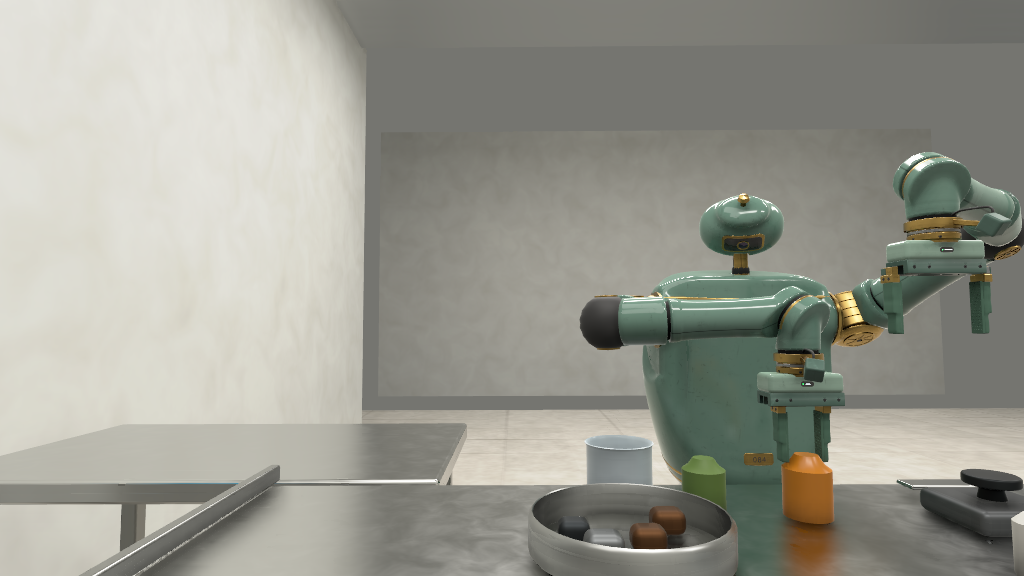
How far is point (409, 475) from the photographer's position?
1.153 meters

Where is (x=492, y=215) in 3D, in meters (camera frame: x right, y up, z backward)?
(-0.317, 1.180, -9.065)

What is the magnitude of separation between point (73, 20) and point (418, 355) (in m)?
7.097

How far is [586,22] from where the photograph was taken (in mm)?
5704

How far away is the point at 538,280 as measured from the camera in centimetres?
899.1

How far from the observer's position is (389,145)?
915.2 cm

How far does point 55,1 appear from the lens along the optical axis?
6.795ft

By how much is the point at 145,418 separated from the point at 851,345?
281.5 cm

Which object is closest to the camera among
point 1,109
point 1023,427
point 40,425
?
point 1,109

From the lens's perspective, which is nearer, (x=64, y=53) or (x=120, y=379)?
(x=64, y=53)

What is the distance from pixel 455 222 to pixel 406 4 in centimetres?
405.3

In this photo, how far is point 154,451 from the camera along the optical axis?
138.4cm

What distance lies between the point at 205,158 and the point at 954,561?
3.431 metres

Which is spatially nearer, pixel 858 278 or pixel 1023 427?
pixel 1023 427

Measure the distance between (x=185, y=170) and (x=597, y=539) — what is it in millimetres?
2998

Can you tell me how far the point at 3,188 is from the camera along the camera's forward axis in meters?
1.857

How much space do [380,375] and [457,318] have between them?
152.7cm

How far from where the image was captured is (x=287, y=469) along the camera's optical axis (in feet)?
3.955

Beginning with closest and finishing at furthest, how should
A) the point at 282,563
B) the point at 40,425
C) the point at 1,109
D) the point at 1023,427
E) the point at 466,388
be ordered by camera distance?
1. the point at 282,563
2. the point at 1,109
3. the point at 40,425
4. the point at 1023,427
5. the point at 466,388

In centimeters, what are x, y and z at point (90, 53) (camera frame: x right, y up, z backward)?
(-169.5, 94.3, -224.1)

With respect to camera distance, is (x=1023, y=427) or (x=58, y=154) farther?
(x=1023, y=427)

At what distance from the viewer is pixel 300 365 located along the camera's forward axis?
14.458 ft

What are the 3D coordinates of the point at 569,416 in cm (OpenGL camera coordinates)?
(71.0, -158.8, -688.4)
